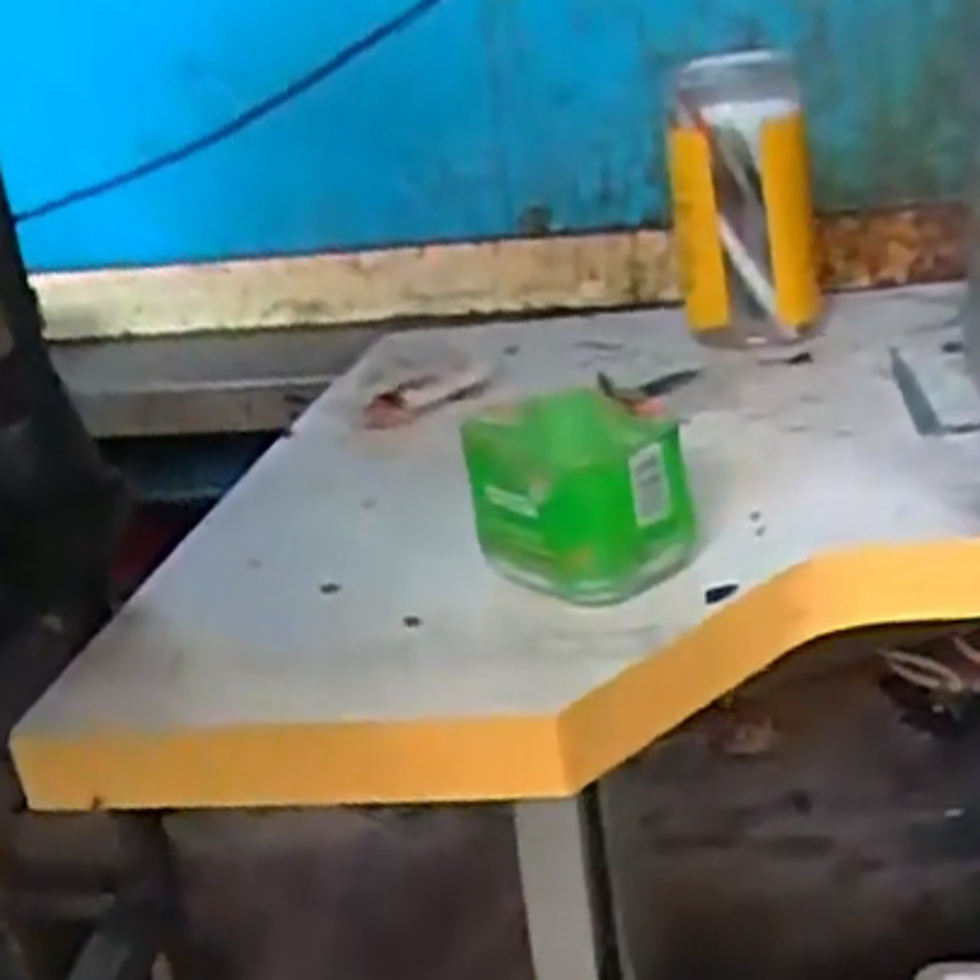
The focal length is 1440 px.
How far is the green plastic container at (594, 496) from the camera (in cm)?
60.7
